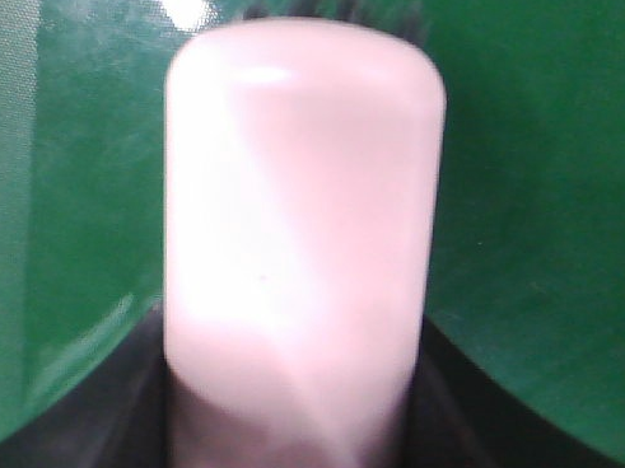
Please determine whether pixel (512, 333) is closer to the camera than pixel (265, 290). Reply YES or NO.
NO
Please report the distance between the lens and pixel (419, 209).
9.8cm
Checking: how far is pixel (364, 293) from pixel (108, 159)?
15.0cm
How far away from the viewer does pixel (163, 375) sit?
10.7cm
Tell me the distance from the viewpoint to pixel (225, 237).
9.5cm
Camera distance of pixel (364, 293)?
9.7cm
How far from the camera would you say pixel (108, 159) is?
22.0cm
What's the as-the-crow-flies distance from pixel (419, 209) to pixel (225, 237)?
3.0cm
